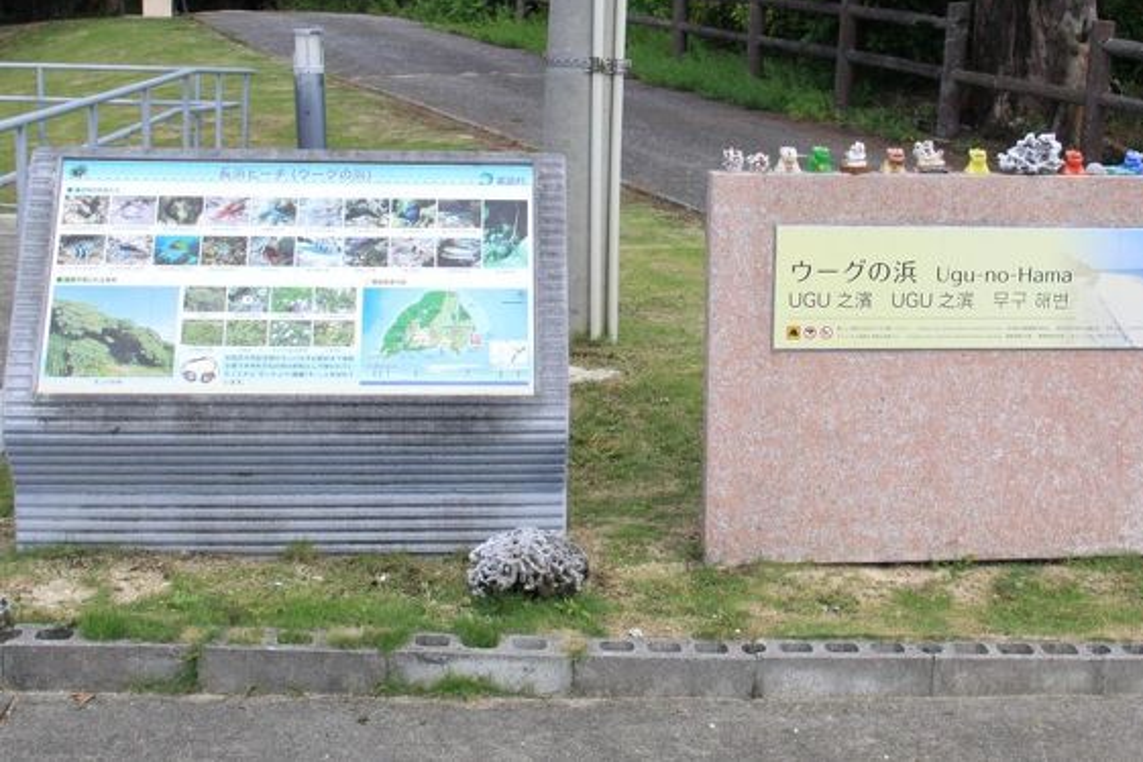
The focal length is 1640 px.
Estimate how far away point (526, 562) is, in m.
4.76
